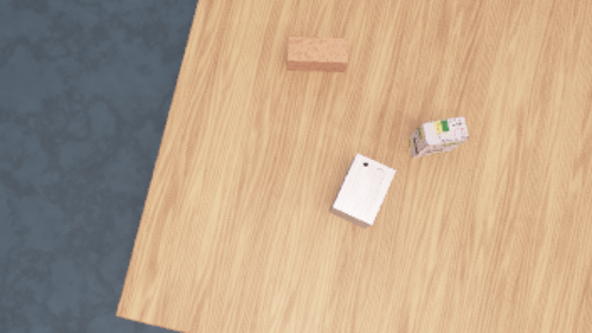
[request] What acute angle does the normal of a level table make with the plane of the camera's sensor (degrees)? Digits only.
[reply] 80
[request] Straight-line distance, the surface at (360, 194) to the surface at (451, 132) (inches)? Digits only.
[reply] 5
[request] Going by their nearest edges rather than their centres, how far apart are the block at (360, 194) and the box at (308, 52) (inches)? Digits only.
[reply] 5
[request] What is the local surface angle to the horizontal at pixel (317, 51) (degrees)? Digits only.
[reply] 0
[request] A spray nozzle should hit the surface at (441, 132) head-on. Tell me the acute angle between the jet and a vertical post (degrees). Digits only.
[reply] 1
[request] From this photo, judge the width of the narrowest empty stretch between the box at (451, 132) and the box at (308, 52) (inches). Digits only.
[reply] 5
